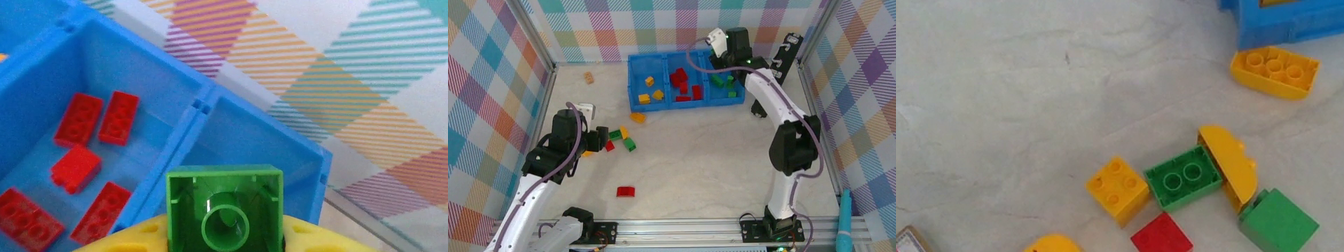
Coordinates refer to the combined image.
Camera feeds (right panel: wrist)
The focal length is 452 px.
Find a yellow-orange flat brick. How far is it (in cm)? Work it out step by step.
Location: (1274, 71)
Edges: (1232, 58), (1312, 83)
Size in the image = sqrt((1312 - 1232)^2 + (83 - 58)^2) = 84 px
Physical size: about 6.5 cm
Depth = focal length * physical size / size in the image = 452 * 6.5 / 84 = 35.0 cm
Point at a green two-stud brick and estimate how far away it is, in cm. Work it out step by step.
Location: (1183, 178)
Edges: (1152, 194), (1214, 163)
Size in the image = sqrt((1214 - 1152)^2 + (194 - 163)^2) = 69 px
Physical size: about 5.0 cm
Depth = focal length * physical size / size in the image = 452 * 5.0 / 69 = 32.8 cm
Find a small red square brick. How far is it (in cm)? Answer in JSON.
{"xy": [1163, 244], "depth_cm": 30.7}
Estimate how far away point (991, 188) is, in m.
0.352
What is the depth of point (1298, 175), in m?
0.338
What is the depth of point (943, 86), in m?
0.392
